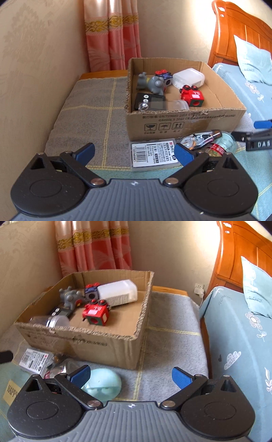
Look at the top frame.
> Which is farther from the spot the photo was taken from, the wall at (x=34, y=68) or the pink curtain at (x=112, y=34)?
the pink curtain
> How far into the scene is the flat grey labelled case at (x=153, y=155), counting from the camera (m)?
0.210 m
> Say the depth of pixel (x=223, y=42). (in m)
0.728 m
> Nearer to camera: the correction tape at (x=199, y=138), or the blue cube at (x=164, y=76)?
the correction tape
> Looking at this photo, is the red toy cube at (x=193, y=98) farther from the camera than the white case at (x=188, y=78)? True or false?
false
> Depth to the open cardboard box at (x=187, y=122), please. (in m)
0.205 m
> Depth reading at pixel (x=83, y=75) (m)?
0.438 m
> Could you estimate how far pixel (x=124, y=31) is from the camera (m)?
0.571 m
